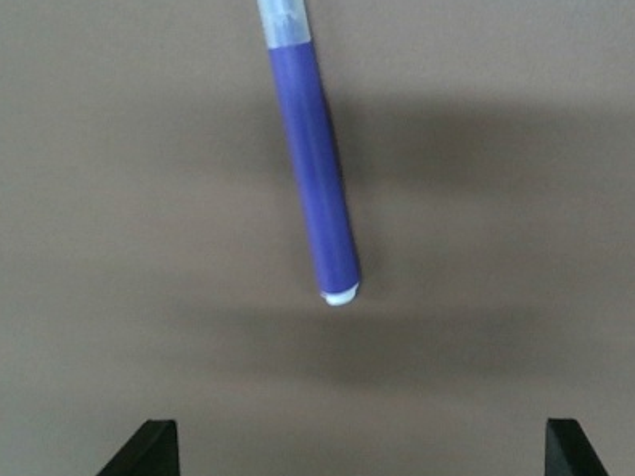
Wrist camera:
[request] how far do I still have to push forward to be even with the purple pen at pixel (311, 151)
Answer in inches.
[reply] 2.5
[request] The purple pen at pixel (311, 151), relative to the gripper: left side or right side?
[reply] left
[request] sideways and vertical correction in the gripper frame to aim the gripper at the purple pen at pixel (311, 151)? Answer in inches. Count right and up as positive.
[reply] [-0.9, 2.9]
